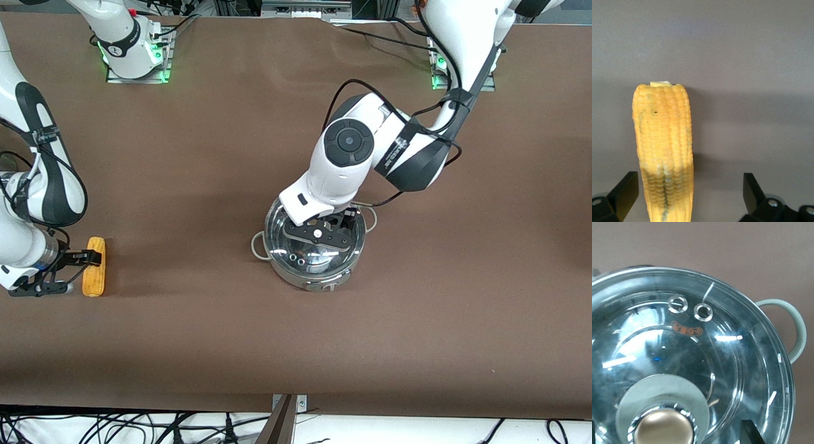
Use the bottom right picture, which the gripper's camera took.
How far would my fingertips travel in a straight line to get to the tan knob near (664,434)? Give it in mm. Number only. 7
